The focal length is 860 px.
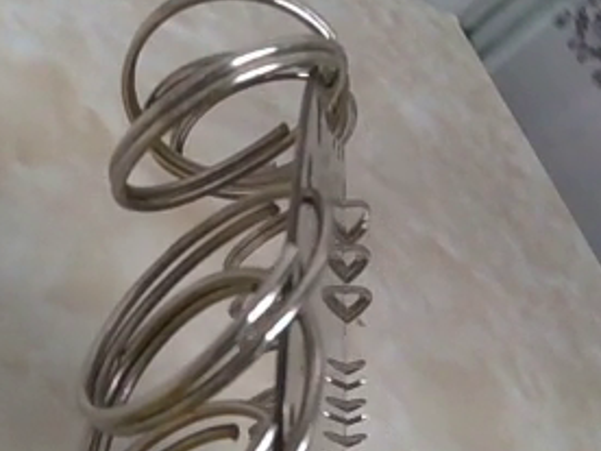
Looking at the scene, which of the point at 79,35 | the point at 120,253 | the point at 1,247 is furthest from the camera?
the point at 79,35

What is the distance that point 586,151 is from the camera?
0.640m

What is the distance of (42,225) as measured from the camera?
0.717ft

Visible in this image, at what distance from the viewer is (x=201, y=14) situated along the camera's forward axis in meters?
0.350

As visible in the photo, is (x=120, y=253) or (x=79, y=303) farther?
(x=120, y=253)

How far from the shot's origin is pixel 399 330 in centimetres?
31.4

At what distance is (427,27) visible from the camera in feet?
1.837

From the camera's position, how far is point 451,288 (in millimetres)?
363

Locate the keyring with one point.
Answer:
(234, 334)

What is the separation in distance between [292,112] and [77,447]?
0.660 ft

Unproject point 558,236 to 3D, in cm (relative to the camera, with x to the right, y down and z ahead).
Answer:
(14.8, 0.7, 50.2)

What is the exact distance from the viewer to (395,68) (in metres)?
0.472

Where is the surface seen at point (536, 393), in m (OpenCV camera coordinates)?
(0.100, 0.071, 0.364)

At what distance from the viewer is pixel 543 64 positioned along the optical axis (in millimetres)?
673

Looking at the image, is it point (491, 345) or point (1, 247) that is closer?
point (1, 247)

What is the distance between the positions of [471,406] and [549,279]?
15.4 centimetres

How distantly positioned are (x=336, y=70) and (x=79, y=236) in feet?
0.456

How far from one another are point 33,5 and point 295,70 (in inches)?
7.77
